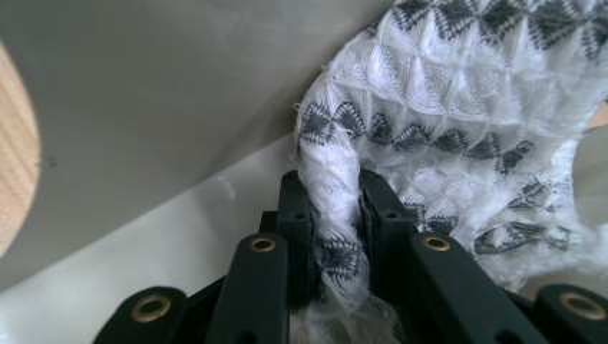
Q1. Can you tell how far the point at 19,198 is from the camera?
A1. 0.079 m.

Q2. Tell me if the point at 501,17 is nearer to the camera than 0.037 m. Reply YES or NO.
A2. NO.

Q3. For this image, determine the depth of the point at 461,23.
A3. 0.087 m.

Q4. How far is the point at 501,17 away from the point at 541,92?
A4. 0.024 m.

